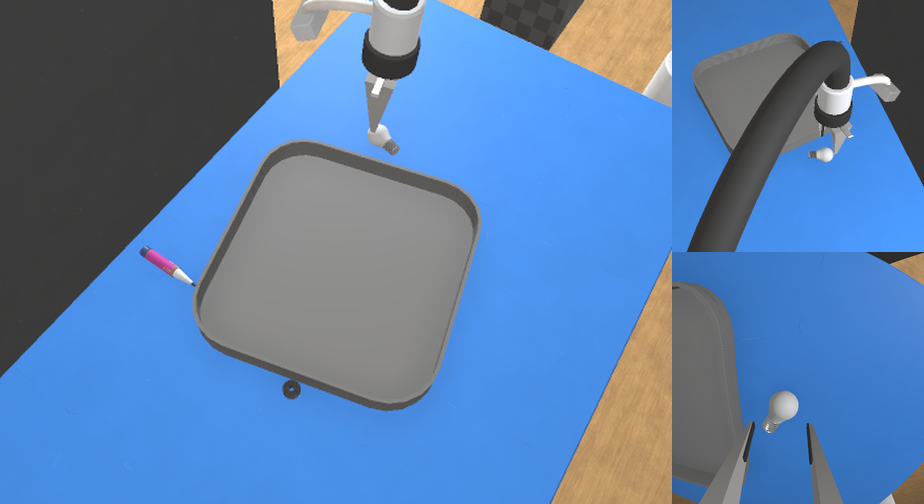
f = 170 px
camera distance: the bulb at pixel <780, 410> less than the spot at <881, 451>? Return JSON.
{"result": true}

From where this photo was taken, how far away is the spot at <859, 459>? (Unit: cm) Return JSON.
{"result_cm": 23.7}

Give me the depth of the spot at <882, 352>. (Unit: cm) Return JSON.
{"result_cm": 17.0}

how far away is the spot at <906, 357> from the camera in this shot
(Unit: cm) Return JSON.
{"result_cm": 17.2}

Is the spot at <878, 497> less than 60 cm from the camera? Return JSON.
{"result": true}

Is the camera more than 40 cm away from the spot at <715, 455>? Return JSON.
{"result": false}

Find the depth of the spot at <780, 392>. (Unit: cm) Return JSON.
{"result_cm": 17.0}

